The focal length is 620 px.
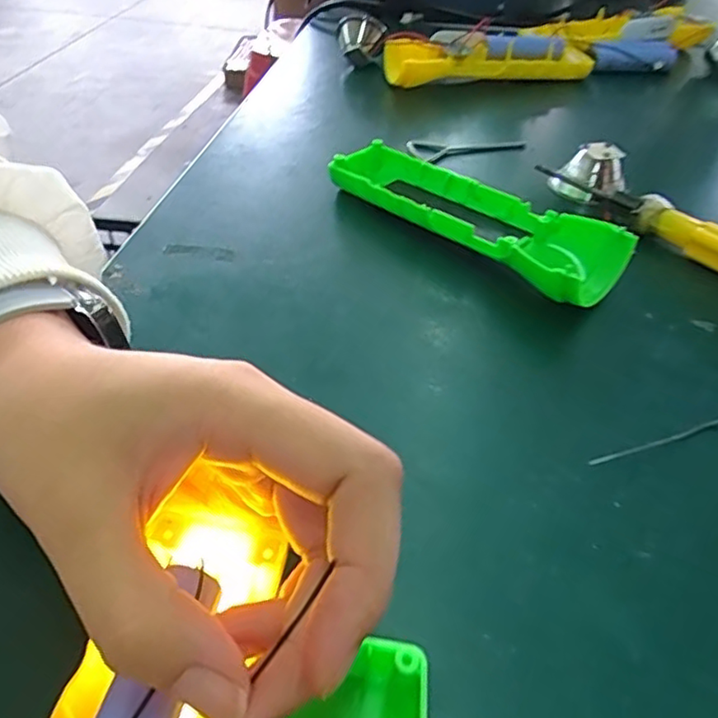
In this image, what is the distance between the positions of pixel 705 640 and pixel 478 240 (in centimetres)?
17.9

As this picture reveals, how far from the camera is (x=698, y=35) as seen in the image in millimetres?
538

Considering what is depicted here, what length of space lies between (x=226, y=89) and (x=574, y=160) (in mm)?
2277

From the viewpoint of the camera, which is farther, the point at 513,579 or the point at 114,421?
the point at 513,579

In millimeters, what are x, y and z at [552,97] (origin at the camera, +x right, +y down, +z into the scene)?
(154, -209, 490)

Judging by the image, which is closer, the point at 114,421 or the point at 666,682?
the point at 114,421

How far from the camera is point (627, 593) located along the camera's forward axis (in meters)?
0.20

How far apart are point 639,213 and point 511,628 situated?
0.773 ft

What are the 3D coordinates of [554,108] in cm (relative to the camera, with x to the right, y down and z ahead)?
(14.3, -18.5, 45.2)

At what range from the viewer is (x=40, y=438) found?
0.14 meters

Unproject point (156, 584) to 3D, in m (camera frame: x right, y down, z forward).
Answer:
(-0.042, 0.046, 0.129)

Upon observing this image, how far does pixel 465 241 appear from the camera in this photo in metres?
0.30

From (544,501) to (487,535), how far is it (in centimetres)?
2.5

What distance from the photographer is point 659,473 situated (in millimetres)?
228

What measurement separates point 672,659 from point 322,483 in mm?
119

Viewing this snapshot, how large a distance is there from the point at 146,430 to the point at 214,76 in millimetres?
2690

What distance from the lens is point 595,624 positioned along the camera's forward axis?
7.47 inches

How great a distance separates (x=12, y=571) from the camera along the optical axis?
197mm

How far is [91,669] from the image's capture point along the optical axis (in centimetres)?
15.5

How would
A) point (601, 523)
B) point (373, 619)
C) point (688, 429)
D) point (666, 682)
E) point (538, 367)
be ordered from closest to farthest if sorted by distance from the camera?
point (373, 619) → point (666, 682) → point (601, 523) → point (688, 429) → point (538, 367)

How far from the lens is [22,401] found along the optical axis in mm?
150

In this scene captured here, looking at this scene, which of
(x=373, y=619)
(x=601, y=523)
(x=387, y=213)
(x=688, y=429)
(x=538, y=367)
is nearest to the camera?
(x=373, y=619)

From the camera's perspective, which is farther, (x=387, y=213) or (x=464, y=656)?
(x=387, y=213)
